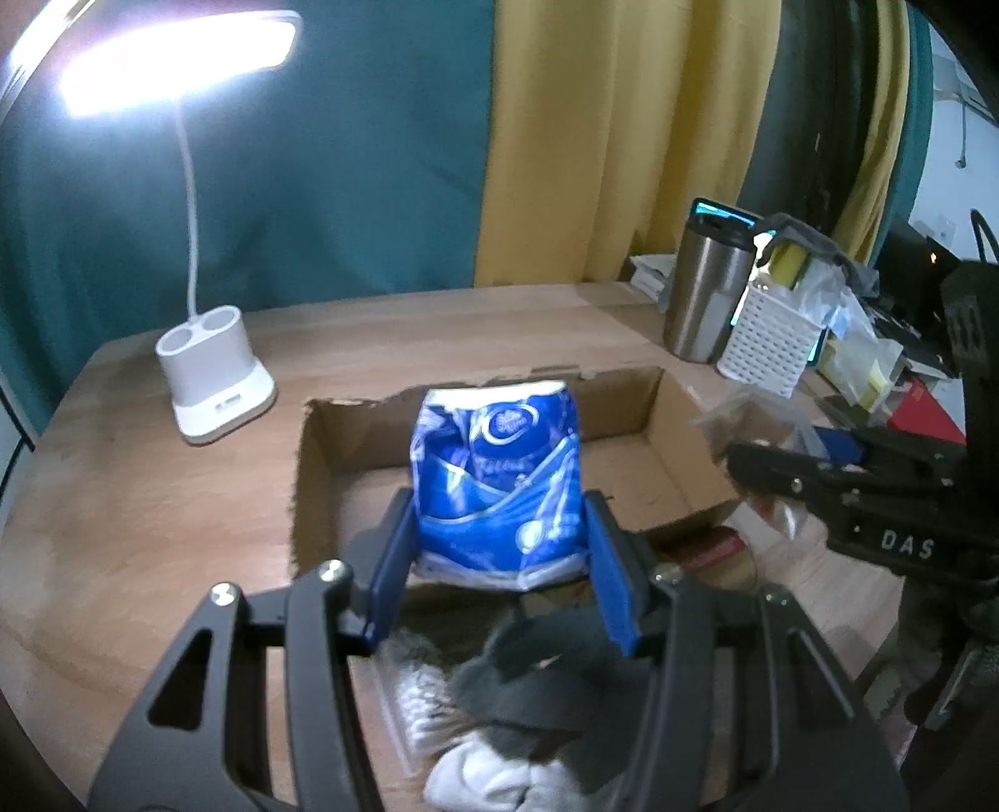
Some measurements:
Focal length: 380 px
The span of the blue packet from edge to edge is 5.0cm.
